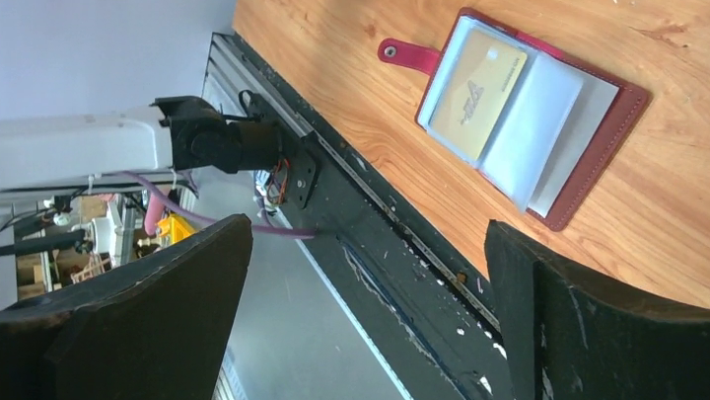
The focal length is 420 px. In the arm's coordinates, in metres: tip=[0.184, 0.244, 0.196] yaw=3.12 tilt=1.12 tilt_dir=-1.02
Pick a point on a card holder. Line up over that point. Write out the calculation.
Card holder: at (589, 126)
Spot straight below the gripper: (585, 198)
Error right in the picture ≈ 0.005 m
Error up in the picture ≈ 0.044 m
Picture right, in the arm's axes = (cos(yaw), sin(yaw)) = (cos(3.12), sin(3.12)) = (-1.000, 0.022)
Picture up, in the arm's axes = (-sin(yaw), cos(yaw)) = (-0.022, -1.000)
Move = error right × picture right + error up × picture up = 0.005 × (-1.000, 0.022) + 0.044 × (-0.022, -1.000) = (-0.006, -0.044) m
New position = tip + move = (0.184, 0.244) + (-0.006, -0.044) = (0.178, 0.200) m
Distance to move = √((-0.006)² + (-0.044)²) = 0.044 m
Lined up before the move (within 0.02 m)? 0.044 ≥ 0.02, so no
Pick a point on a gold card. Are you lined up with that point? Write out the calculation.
Gold card: at (487, 68)
Spot straight below the gripper: (585, 198)
Error right in the picture ≈ -0.067 m
Error up in the picture ≈ 0.092 m
Picture right, in the arm's axes = (cos(yaw), sin(yaw)) = (cos(3.12), sin(3.12)) = (-1.000, 0.022)
Picture up, in the arm's axes = (-sin(yaw), cos(yaw)) = (-0.022, -1.000)
Move = error right × picture right + error up × picture up = -0.067 × (-1.000, 0.022) + 0.092 × (-0.022, -1.000) = (0.065, -0.093) m
New position = tip + move = (0.184, 0.244) + (0.065, -0.093) = (0.249, 0.151) m
Distance to move = √(0.065² + (-0.093)²) = 0.113 m
Lined up (within 0.02 m)? 0.113 ≥ 0.02, so no
